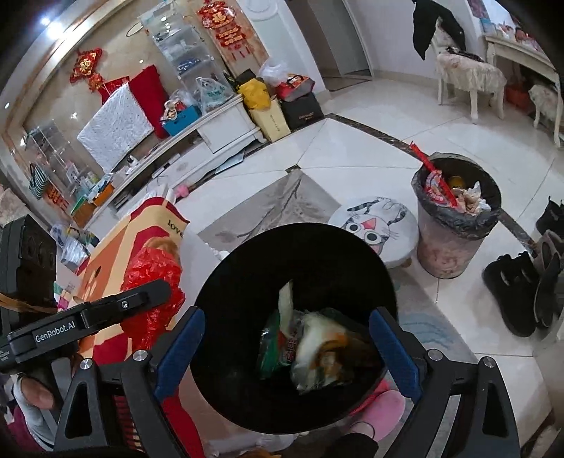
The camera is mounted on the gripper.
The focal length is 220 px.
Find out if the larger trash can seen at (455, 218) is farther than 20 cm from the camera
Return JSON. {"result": true}
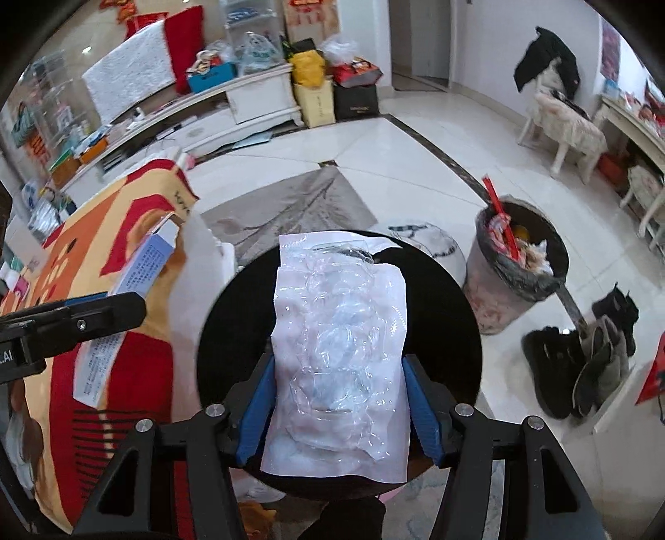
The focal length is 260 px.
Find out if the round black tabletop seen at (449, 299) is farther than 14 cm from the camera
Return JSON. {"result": true}
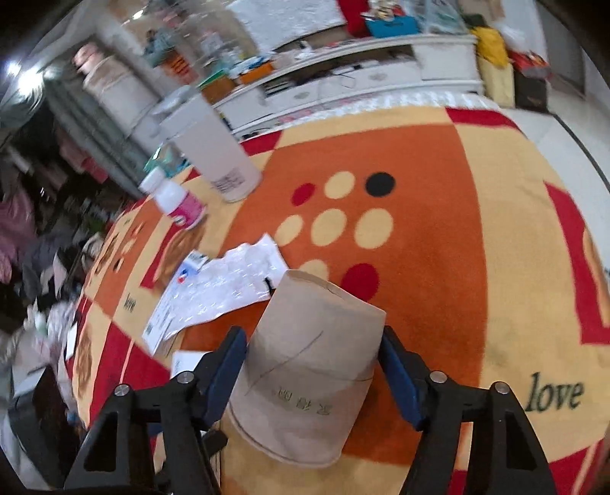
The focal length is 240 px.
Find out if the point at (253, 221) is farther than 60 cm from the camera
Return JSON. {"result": false}
